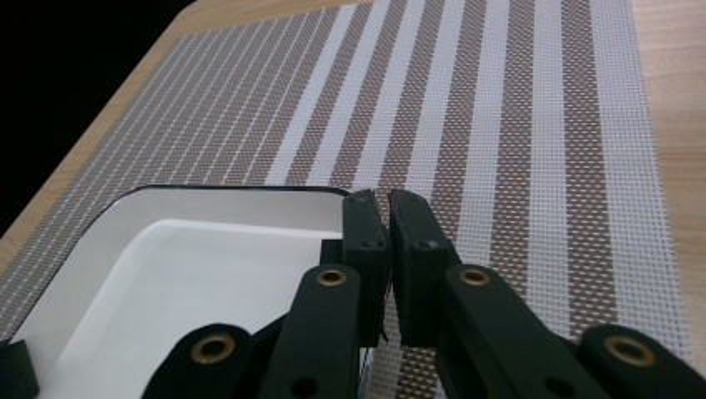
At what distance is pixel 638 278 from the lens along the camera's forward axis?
0.102 meters

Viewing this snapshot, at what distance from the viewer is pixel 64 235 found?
201 mm

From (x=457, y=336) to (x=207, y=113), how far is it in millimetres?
200

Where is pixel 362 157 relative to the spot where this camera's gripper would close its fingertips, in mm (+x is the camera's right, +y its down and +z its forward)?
(-5, -25, 47)

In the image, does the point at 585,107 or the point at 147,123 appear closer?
the point at 585,107

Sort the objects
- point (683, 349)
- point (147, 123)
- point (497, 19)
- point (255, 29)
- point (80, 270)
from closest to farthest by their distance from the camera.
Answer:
point (683, 349) → point (80, 270) → point (497, 19) → point (147, 123) → point (255, 29)

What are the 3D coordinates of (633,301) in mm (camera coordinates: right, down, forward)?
(78, 28, 99)

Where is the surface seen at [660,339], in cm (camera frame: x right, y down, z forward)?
(8.0, 3.6, 9.3)

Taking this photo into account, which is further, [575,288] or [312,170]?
[312,170]

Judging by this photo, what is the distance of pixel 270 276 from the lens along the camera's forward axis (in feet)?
0.433

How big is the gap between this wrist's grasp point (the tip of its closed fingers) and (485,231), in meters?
0.038

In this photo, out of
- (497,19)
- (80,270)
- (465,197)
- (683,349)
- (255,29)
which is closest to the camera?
(683,349)

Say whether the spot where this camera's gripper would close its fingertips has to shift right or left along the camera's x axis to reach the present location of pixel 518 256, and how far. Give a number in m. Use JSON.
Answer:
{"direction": "right", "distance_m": 0.044}

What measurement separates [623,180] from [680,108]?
3.6 cm

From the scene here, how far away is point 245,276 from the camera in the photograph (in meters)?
0.139

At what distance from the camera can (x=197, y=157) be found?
0.651 feet

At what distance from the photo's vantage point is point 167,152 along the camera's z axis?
0.210 metres

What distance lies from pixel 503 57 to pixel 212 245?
156 millimetres

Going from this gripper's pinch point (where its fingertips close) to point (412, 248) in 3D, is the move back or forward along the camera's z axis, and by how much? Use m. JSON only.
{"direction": "back", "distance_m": 0.040}

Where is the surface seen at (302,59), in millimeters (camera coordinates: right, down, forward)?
(-30, -84, 217)

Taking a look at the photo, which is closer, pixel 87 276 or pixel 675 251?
pixel 675 251

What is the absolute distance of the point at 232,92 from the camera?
0.221 meters

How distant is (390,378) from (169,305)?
0.313 feet

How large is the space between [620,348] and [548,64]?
13.5cm

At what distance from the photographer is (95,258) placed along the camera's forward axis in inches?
6.46

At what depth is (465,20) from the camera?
18.6 cm

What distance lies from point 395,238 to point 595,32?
141mm
